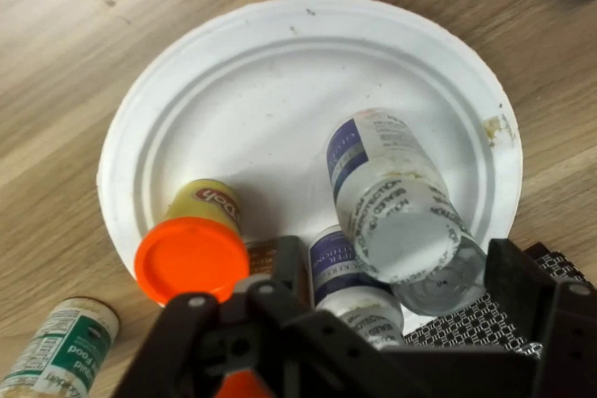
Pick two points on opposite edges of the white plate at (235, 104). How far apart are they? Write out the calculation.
Physical span: about 19.1 cm
Edge pixels: (103, 146), (512, 111)
Span in the image = sqrt((512 - 103)^2 + (146 - 111)^2) = 410 px
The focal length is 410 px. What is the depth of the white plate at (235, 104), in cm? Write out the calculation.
Depth = focal length * physical span / span in the image = 410 * 19.1 / 410 = 19.1 cm
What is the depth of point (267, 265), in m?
0.222
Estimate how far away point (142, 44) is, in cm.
18.7
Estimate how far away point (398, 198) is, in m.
0.140
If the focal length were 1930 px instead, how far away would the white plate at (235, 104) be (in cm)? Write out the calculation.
Depth = focal length * physical span / span in the image = 1930 * 19.1 / 410 = 89.9 cm
